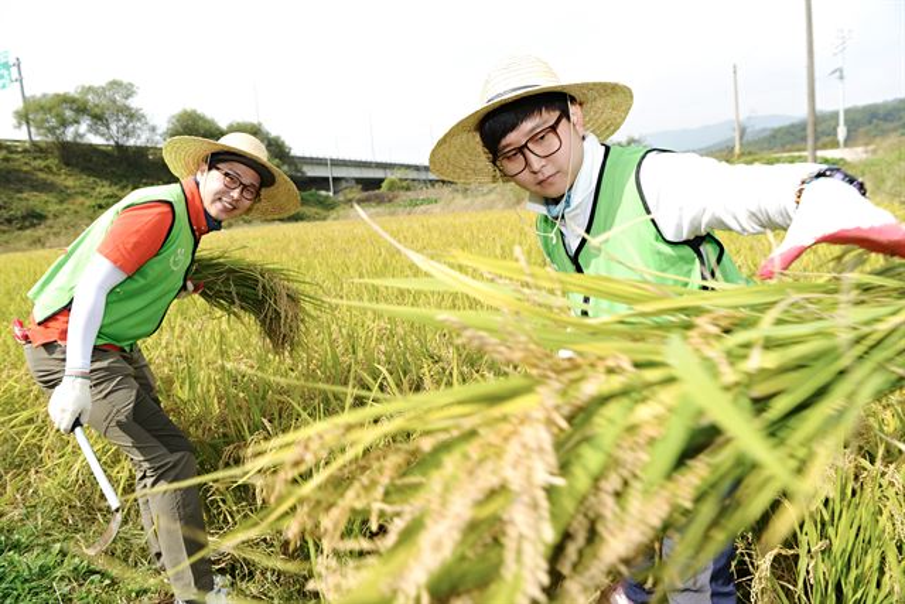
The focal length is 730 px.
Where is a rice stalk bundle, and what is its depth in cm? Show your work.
Location: (255, 294)
Edges: (195, 260), (301, 321)
Span in the image = sqrt((301 - 195)^2 + (321 - 260)^2) = 122 px
Real span: about 42.8 cm
Distance = focal length * real span / span in the image = 730 * 42.8 / 122 = 256.1 cm
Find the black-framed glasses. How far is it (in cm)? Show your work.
Location: (532, 144)
Edges: (499, 170), (564, 116)
Span in the image = sqrt((564 - 499)^2 + (170 - 116)^2) = 85 px
Real span: about 16.8 cm
Distance = focal length * real span / span in the image = 730 * 16.8 / 85 = 144.3 cm
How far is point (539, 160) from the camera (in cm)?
144.1
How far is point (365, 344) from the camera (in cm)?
266.6
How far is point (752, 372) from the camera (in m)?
0.762
